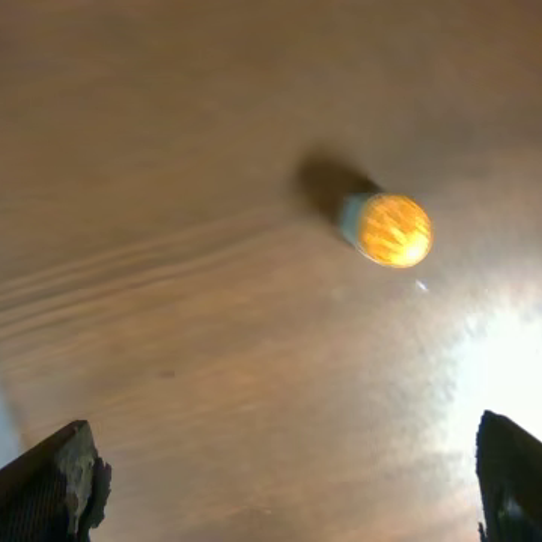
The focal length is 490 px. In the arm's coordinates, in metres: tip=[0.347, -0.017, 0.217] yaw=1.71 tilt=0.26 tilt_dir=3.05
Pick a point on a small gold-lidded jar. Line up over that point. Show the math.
Small gold-lidded jar: pixel (386, 223)
Where the gripper would land: (248, 259)
Offset right in the picture ≈ 0.075 m
Offset up in the picture ≈ 0.028 m
Picture right, in the arm's axes = (cos(yaw), sin(yaw)) = (cos(1.71), sin(1.71)) = (-0.139, 0.990)
Picture up, in the arm's axes = (-sin(yaw), cos(yaw)) = (-0.990, -0.139)
Move = offset right × picture right + offset up × picture up = 0.075 × (-0.139, 0.990) + 0.028 × (-0.990, -0.139) = (-0.038, 0.070) m
Goal = tip + move = (0.347, -0.017) + (-0.038, 0.070) = (0.309, 0.053) m
Length of the move = √((-0.038)² + 0.070²) = 0.080 m
Lined up before moving (within 0.02 m)? 0.080 ≥ 0.02, so no
